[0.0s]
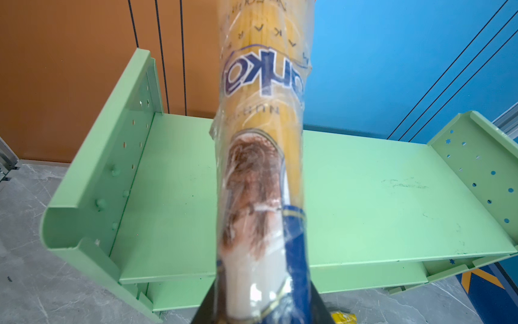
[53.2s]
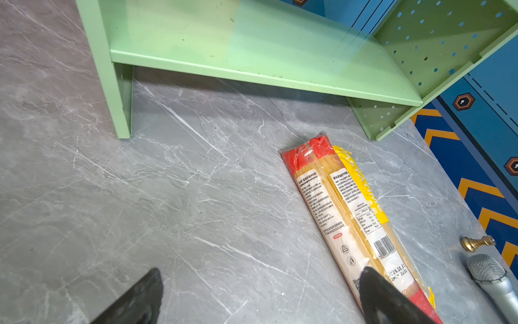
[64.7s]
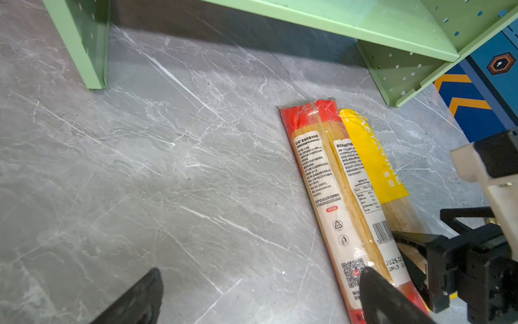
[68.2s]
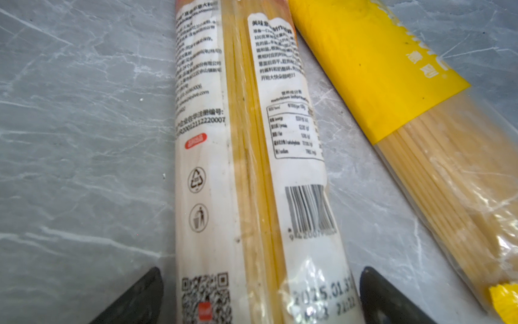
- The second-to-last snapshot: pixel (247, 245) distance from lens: 214 mm
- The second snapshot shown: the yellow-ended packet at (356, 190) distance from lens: 306 mm
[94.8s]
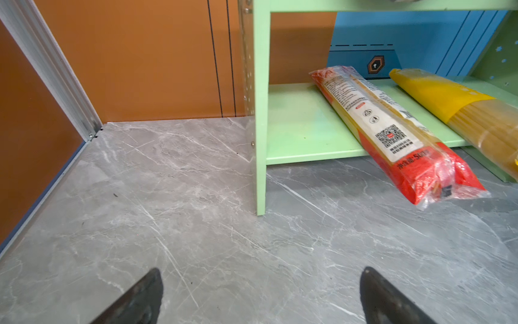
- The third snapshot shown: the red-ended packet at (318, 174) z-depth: 256 mm
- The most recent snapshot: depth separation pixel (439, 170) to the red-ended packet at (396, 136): 35 mm
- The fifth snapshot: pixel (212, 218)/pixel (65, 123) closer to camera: pixel (212, 218)
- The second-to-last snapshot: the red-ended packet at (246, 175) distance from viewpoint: 86 mm
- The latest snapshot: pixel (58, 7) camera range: 399 mm
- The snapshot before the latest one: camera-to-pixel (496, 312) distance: 109 mm
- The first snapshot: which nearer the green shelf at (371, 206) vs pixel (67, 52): the green shelf at (371, 206)
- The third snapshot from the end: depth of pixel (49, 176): 180 mm
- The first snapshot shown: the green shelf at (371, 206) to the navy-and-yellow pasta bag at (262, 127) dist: 248 mm
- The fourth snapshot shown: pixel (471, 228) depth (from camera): 111 mm
